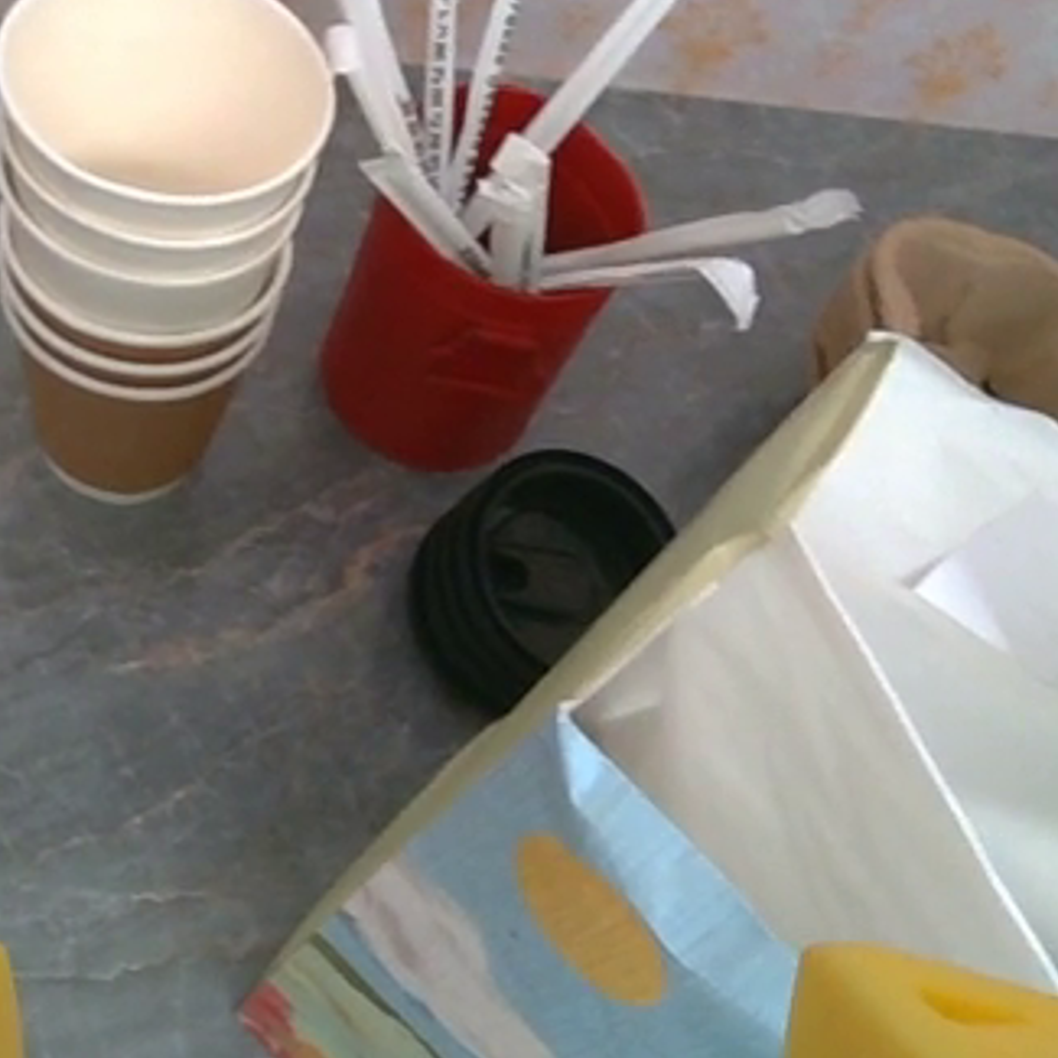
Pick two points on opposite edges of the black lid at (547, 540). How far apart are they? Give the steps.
Physical size ≈ 9.5 cm
Opposite edges: (431, 657), (617, 471)
Apparent size = √((617 - 431)² + (657 - 471)²) = 263 px
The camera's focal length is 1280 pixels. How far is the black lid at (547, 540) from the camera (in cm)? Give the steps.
Distance from the camera = focal length · physical size / apparent size = 1280 · 9.5 / 263 = 46.2 cm
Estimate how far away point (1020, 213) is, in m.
0.69
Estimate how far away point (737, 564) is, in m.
0.20
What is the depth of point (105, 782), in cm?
42.5
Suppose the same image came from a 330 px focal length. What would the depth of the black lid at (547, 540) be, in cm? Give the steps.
Distance from the camera = focal length · physical size / apparent size = 330 · 9.5 / 263 = 11.9 cm
